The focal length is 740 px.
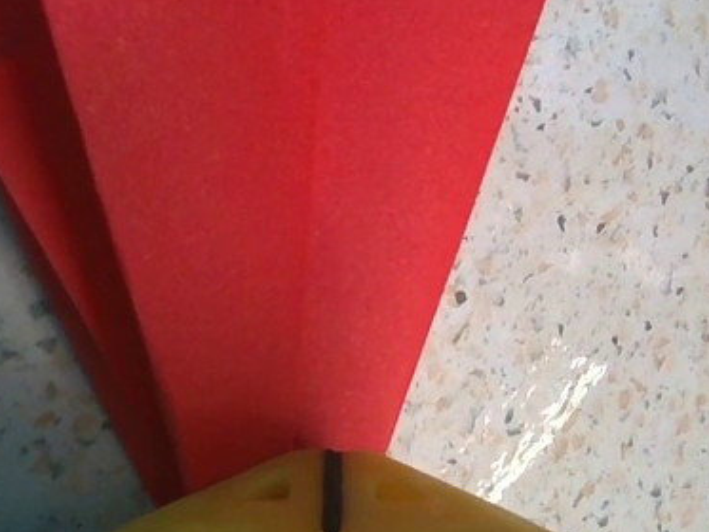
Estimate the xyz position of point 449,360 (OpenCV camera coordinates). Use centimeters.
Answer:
(1.3, 1.3, 10.8)

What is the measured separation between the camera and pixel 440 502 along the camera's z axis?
0.254ft

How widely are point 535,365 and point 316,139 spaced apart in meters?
0.053

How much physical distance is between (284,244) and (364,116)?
0.019 metres

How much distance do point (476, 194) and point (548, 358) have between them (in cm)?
3.1

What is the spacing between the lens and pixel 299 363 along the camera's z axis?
92mm

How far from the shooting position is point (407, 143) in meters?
0.096

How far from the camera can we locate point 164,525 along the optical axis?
0.071m

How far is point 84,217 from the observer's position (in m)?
0.076

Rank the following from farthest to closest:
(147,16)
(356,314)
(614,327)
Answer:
(614,327), (356,314), (147,16)

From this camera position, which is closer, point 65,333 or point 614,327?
point 65,333

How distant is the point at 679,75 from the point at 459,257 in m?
0.055

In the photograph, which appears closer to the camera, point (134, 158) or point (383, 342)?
point (134, 158)

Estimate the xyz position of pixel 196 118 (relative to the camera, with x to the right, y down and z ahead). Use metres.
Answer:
(-0.017, -0.016, 0.080)

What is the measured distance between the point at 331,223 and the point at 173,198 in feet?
0.068

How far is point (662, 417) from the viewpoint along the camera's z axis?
13.7 cm

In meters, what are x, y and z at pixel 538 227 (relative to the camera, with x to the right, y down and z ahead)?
(0.028, -0.006, 0.113)

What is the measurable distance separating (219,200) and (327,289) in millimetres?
19

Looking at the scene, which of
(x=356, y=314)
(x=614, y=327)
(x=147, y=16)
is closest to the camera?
(x=147, y=16)

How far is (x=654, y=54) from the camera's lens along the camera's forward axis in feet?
0.399

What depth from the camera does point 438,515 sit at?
2.93 inches

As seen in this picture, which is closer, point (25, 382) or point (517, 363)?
point (25, 382)

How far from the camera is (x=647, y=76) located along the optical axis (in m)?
0.121
